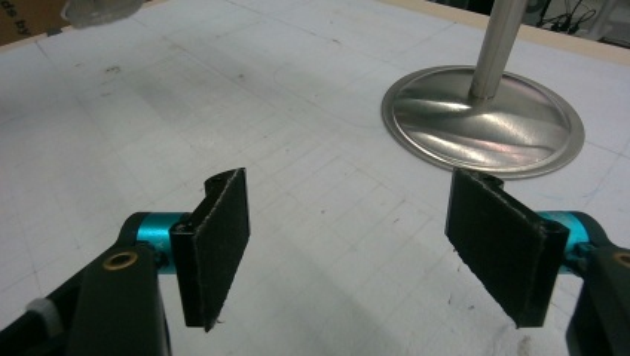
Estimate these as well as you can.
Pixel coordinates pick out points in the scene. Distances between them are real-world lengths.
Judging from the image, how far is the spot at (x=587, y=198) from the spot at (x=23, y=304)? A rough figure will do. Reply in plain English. The Euclidean distance from the spot at (x=587, y=198) to the spot at (x=23, y=304) measures 0.33 meters.
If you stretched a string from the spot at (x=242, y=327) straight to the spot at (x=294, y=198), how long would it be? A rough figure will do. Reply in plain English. Measured in 3D, the distance from the spot at (x=242, y=327) to the spot at (x=294, y=198) is 0.08 meters.
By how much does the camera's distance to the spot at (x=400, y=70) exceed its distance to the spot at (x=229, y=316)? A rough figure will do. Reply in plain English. Compared with the spot at (x=229, y=316), the spot at (x=400, y=70) is farther from the lens by 0.15 meters.
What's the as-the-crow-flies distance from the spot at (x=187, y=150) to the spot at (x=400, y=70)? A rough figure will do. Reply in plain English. The straight-line distance between the spot at (x=187, y=150) and the spot at (x=400, y=70) is 0.21 meters.
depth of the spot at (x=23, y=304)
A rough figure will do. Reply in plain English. Measured from the camera, the spot at (x=23, y=304) is 0.17 meters away.
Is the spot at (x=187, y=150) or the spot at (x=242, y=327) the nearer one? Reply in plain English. Comparing how far the spot at (x=187, y=150) and the spot at (x=242, y=327) are from the camera, the nearer is the spot at (x=242, y=327).
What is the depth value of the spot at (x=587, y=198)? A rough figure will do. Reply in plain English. The scene depth at the spot at (x=587, y=198) is 0.20 meters.
